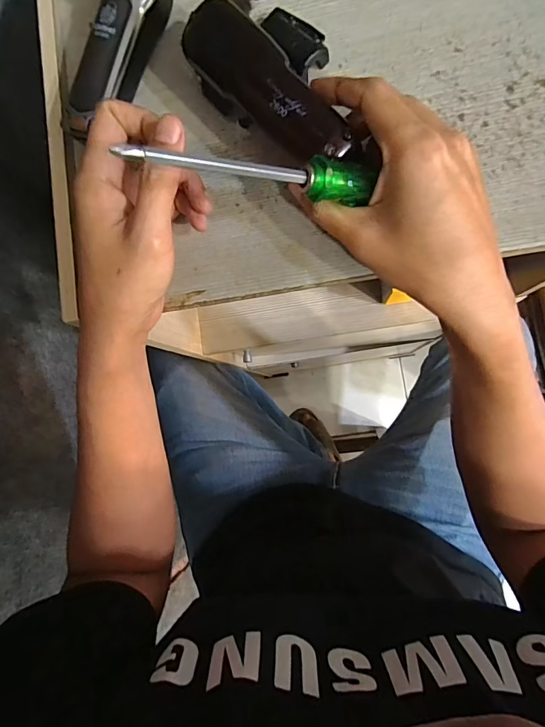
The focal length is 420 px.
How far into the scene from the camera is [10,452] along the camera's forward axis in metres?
0.550

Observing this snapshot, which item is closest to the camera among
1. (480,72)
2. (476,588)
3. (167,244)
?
(167,244)

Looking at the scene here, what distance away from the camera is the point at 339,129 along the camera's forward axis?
24.9 cm

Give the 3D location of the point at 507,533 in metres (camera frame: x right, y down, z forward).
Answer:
(0.203, 0.147, 0.365)

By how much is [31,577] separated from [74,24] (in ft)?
1.987

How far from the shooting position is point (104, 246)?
0.800ft

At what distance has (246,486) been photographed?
0.577 m

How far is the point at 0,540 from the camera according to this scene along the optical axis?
1.673 ft

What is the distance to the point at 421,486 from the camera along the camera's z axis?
0.548m

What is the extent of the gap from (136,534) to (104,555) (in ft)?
0.100

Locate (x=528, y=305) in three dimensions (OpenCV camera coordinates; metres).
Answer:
(0.442, -0.100, 0.724)

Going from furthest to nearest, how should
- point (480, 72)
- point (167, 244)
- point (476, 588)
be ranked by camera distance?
point (476, 588)
point (480, 72)
point (167, 244)

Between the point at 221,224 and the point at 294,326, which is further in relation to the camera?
the point at 294,326

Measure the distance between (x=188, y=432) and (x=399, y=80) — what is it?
19.84 inches

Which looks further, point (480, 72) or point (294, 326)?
point (294, 326)

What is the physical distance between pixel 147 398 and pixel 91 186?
0.157 metres

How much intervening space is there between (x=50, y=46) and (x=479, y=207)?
13.47 inches

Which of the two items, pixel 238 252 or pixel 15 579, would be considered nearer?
pixel 238 252

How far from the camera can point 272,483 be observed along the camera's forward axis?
1.889ft

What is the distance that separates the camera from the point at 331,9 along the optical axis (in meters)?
0.305

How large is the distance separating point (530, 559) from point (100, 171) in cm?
43.0

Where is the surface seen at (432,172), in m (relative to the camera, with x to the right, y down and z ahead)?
(0.082, -0.098, 0.216)

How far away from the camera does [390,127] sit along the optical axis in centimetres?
22.1
